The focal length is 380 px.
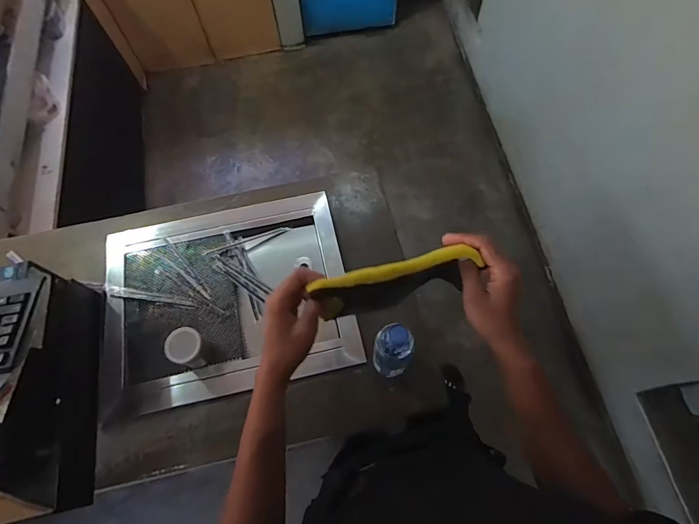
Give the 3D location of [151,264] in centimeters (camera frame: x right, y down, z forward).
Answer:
(-46.6, 0.6, 90.0)

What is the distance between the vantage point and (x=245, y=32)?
2.410 meters

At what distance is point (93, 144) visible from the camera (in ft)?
6.787

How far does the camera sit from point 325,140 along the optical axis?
7.602 feet

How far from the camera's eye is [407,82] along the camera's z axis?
2372 millimetres

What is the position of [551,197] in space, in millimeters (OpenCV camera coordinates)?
(936, -298, 1770)

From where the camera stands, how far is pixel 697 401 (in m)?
1.379

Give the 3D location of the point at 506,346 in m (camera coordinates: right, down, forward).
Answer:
(0.193, 0.104, 0.469)

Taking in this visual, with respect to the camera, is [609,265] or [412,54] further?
[412,54]

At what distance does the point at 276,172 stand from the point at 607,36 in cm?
161.4

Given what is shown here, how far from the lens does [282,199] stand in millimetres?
982

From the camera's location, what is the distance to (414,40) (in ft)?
8.053

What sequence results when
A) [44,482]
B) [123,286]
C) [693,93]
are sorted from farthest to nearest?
[693,93]
[123,286]
[44,482]

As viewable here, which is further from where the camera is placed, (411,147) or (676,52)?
(411,147)

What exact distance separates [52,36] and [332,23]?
5.148ft

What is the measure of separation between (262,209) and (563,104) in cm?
144.2

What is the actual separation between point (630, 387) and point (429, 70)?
6.474 ft

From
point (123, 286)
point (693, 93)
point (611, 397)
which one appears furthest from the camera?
point (611, 397)

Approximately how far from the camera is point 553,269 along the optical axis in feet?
5.847

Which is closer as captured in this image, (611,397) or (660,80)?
(660,80)

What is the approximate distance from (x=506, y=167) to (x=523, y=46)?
0.575 m

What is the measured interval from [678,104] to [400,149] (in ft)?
4.313

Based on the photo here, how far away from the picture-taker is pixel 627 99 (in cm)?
133.4
